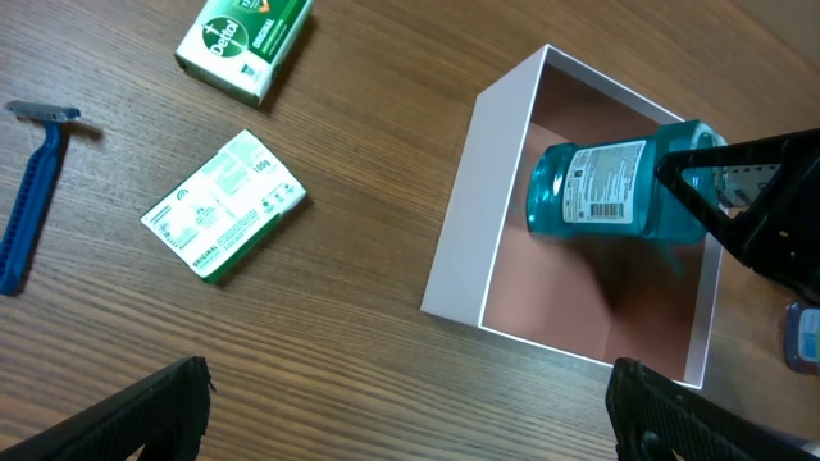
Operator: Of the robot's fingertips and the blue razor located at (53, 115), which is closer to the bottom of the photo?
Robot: the robot's fingertips
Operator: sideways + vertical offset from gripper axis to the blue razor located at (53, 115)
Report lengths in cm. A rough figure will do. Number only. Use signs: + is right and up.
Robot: (-21, 3)
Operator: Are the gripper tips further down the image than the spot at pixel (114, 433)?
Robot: no
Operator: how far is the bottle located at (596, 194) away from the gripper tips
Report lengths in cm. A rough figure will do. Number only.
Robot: 24
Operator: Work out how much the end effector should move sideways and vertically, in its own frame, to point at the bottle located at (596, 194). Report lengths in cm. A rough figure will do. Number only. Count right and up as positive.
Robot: (13, -3)
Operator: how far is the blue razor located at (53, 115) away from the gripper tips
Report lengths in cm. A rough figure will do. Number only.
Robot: 27
